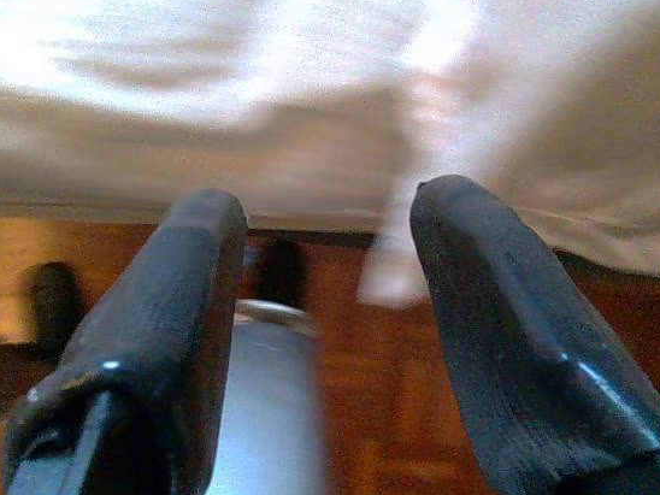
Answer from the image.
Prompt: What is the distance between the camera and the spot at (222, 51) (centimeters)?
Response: 21

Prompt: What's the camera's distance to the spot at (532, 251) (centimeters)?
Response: 7

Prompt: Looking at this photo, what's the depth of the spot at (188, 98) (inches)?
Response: 9

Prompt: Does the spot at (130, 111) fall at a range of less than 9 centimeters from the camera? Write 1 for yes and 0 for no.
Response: 0

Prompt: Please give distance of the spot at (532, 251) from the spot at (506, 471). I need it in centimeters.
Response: 3

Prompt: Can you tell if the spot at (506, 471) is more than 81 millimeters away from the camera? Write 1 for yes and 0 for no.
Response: 0

